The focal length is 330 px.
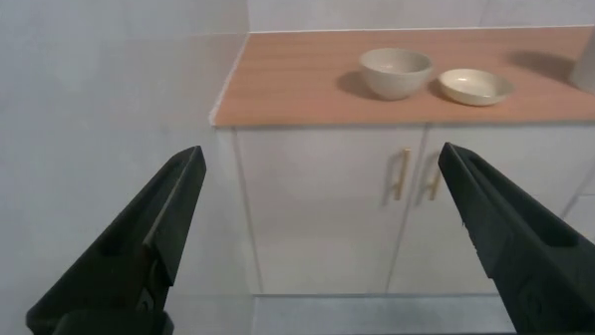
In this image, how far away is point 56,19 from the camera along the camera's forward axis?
24.6 centimetres

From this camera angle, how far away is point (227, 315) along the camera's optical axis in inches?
30.01

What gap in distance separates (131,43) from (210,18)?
30.6cm

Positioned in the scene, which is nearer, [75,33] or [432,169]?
[75,33]

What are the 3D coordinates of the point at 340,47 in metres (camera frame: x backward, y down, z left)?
(-0.930, -0.343, -0.123)

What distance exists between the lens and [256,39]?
101.1 cm

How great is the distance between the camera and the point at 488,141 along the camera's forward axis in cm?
66.8

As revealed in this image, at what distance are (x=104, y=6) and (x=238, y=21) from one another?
1.905 ft

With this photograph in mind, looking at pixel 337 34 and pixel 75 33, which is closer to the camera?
pixel 75 33

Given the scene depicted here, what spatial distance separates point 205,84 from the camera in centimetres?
58.8

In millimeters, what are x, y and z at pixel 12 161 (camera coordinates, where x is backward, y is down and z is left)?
(-210, -4, 185)

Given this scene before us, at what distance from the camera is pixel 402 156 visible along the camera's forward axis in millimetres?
689

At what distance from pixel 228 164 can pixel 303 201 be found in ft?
0.659

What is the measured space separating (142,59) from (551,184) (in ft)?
2.873

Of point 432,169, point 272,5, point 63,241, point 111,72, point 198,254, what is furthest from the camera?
point 272,5

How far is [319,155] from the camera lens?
68.1cm

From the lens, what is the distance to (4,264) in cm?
20.6

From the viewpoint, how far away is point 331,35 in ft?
3.395

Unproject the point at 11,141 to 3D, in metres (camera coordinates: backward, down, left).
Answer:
(-0.209, -0.017, 0.185)

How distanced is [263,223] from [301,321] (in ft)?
1.556

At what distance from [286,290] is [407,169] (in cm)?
56.1

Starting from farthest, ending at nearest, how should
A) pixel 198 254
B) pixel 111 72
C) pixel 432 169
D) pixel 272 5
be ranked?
pixel 272 5 → pixel 432 169 → pixel 198 254 → pixel 111 72

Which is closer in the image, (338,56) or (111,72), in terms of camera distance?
(111,72)
